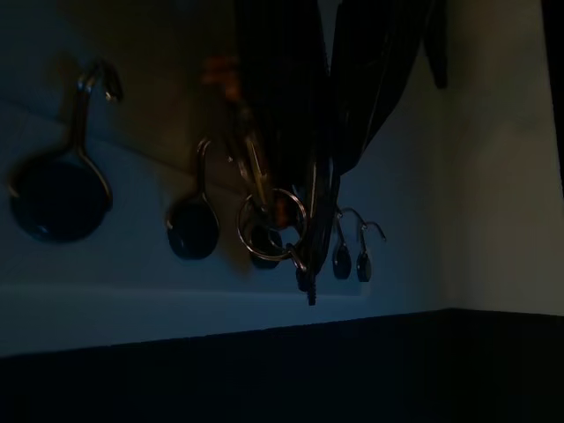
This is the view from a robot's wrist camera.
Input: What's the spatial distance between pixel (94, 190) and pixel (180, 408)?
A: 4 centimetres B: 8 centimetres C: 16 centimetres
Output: B
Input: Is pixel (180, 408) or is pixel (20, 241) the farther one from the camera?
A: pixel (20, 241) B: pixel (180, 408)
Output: B
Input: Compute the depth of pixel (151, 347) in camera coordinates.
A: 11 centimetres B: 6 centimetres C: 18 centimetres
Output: A
